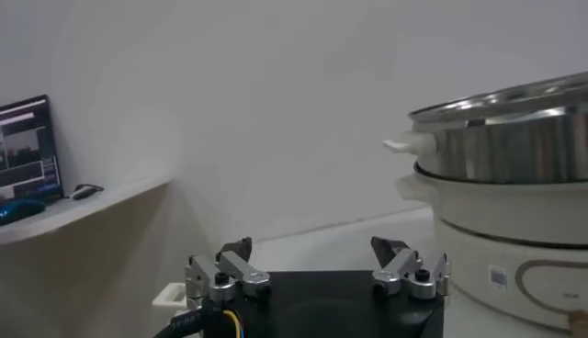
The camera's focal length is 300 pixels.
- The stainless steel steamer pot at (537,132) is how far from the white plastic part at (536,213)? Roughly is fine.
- roughly 7 centimetres
